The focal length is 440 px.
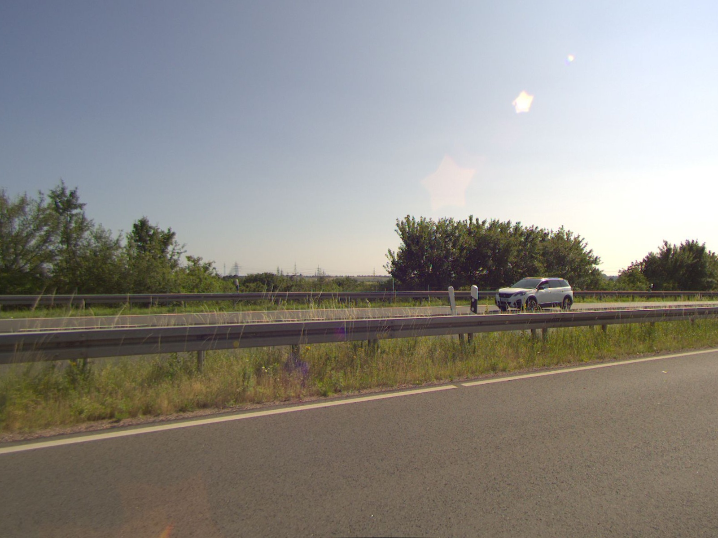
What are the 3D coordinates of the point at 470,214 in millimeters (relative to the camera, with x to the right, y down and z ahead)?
(8106, -3780, 31661)

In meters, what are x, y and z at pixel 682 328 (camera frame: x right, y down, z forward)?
(8.07, 1.44, 10.52)

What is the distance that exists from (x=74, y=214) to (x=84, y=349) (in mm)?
18280

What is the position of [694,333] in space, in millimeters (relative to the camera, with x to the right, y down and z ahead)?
(8312, 1534, 10417)

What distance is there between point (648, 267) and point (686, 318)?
126 feet

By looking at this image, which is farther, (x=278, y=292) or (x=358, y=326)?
(x=278, y=292)

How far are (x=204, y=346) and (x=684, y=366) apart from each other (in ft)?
24.7

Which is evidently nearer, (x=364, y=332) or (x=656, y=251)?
(x=364, y=332)

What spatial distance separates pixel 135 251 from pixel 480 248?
2078cm

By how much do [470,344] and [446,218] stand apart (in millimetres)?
22455

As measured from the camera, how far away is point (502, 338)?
818 cm

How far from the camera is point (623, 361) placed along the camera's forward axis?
7502 mm

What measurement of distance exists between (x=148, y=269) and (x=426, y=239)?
17.8 metres

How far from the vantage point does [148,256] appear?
66.8ft

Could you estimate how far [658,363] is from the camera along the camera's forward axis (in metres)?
7.17

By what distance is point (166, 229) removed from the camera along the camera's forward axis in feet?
78.0

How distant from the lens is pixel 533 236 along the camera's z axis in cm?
3358

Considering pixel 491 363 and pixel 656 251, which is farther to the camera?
pixel 656 251

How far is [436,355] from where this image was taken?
7.27 metres

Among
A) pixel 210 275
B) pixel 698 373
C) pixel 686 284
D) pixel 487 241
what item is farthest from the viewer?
pixel 686 284

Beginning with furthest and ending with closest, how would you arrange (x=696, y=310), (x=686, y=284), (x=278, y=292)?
(x=686, y=284), (x=278, y=292), (x=696, y=310)

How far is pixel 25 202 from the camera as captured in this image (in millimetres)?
20906

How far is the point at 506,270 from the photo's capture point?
31529mm
